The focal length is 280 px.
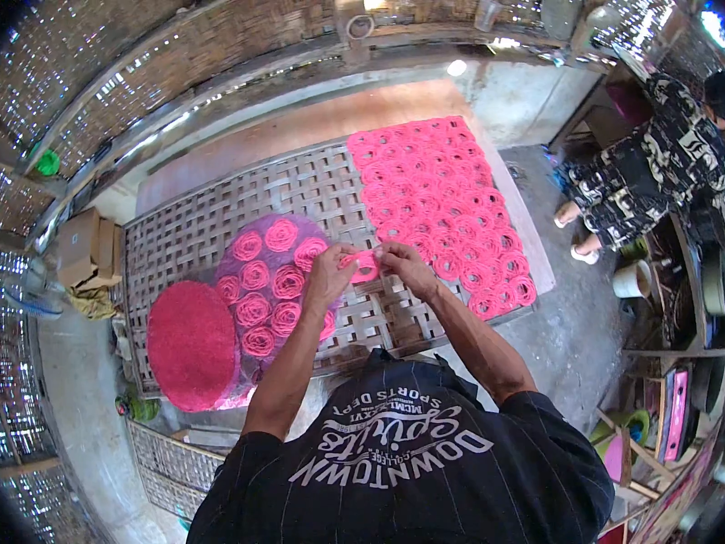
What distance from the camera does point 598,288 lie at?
1.162 metres

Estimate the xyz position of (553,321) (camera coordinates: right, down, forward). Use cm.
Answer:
(98.9, 26.1, 118.3)

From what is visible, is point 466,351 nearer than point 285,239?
Yes

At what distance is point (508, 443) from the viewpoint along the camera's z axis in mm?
206

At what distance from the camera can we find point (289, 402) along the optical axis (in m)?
0.380

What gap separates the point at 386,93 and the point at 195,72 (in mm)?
609

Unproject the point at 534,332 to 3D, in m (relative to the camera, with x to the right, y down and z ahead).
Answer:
(0.872, 0.311, 1.195)

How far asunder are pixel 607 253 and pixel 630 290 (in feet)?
1.022

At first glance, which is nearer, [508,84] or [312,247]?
[312,247]

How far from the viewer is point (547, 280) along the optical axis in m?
0.600

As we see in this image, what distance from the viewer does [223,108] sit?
2.286 feet

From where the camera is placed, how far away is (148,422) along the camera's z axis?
3.652ft

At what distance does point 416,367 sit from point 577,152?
1.694 meters

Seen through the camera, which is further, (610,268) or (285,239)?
(610,268)

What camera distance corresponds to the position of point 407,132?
0.681 m

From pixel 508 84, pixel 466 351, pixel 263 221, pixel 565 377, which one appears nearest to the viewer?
pixel 466 351

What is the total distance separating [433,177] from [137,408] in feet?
5.743

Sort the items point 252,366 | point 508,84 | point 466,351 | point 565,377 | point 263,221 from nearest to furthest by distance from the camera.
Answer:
point 466,351 < point 252,366 < point 263,221 < point 508,84 < point 565,377

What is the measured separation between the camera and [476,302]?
604mm

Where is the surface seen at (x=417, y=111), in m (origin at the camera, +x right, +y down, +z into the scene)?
(0.165, -0.488, 0.732)

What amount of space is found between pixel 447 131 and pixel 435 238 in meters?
0.321

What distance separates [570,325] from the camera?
3.819ft

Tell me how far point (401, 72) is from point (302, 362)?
89.6 cm
